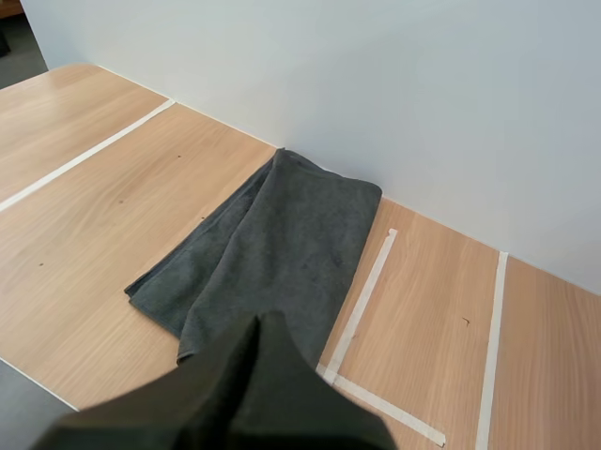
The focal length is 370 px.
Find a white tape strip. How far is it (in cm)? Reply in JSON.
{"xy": [44, 180], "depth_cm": 48.4}
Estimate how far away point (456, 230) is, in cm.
56.0
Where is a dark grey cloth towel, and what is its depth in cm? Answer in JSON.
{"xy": [280, 247], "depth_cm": 46.1}
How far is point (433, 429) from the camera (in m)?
0.363
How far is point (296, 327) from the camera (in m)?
0.391
